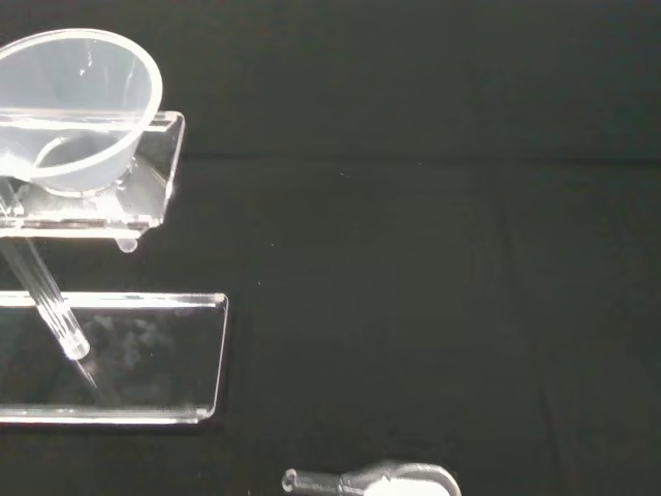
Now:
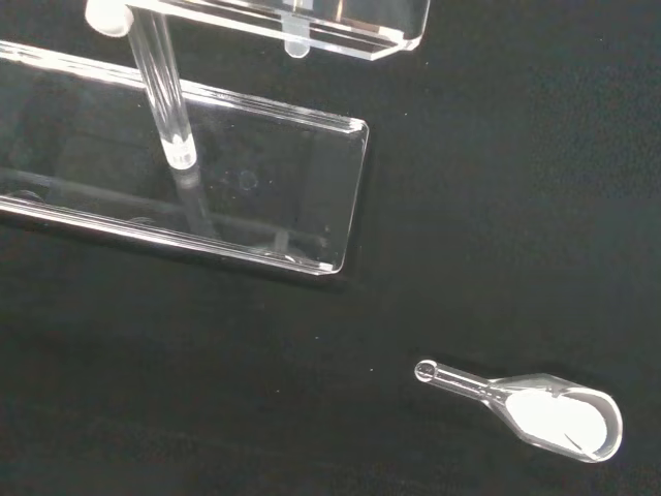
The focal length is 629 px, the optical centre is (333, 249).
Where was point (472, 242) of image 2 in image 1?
[320, 369]
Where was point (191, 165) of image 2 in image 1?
[86, 354]
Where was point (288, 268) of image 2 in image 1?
[171, 421]
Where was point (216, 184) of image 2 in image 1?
[107, 365]
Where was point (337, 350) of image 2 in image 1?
[216, 480]
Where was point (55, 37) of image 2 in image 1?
out of view
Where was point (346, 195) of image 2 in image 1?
[214, 353]
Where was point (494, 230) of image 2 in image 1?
[337, 356]
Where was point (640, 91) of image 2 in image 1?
[436, 233]
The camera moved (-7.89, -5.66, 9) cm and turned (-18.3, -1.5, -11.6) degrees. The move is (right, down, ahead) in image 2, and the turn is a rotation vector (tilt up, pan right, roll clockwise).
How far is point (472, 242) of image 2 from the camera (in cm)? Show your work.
In image 1: (320, 369)
Lens distortion: small
Corrected for the turn = (320, 369) rotated by (18.3, 1.5, 11.6) degrees = (333, 164)
Parallax in x = 333 - 472 = -139 px
Pixels from centre = 333 - 333 = 0 px
Depth = (focal length * move right - pixels from centre * move ahead) / parallax = (629 * (-7.89) - 0 * 9) / (-139) = (-4962.81 - 0) / (-139) = -4962.81 / (-139) = 35.7 cm
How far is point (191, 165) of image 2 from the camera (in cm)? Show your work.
In image 1: (86, 354)
Lens distortion: small
Corrected for the turn = (86, 354) rotated by (18.3, 1.5, 11.6) degrees = (107, 102)
Parallax in x = 107 - 191 = -84 px
Pixels from centre = 107 - 333 = -226 px
Depth = (focal length * move right - pixels from centre * move ahead) / parallax = (629 * (-7.89) - (-226) * 9) / (-84) = (-4962.81 - (-2034)) / (-84) = -2928.81 / (-84) = 34.9 cm
